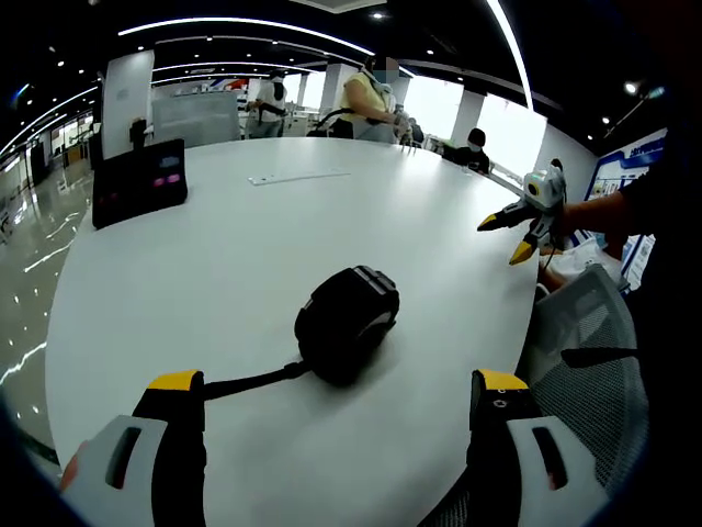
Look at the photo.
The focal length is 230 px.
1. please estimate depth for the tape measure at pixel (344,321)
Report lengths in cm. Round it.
Approximately 15cm.
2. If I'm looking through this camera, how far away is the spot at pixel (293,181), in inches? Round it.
Close to 21in.
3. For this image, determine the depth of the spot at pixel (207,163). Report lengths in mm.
I'd estimate 596mm.
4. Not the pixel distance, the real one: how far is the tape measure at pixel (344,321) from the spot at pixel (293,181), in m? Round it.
Estimated: 0.48m.
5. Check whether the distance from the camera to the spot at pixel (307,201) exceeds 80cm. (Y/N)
N
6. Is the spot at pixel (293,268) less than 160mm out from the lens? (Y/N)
N
